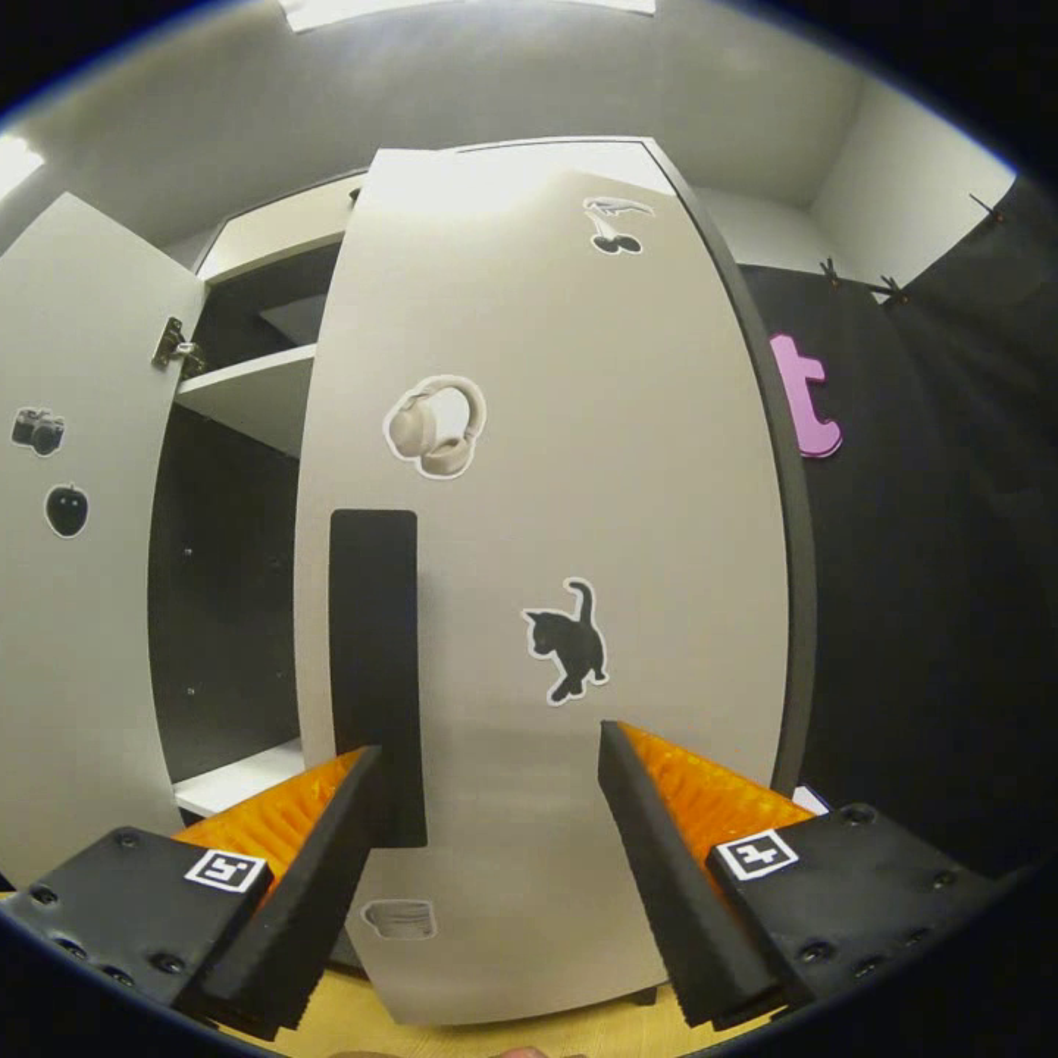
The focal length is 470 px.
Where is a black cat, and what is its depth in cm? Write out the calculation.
Position in the image: (569, 639)
Opposite edges: (527, 649), (602, 634)
Apparent size = sqrt((602 - 527)^2 + (649 - 634)^2) = 76 px
Actual size: about 3.7 cm
Depth = focal length * actual size / apparent size = 470 * 3.7 / 76 = 22.9 cm
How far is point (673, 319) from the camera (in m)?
0.233
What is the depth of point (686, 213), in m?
0.249
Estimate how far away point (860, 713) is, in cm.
54.3
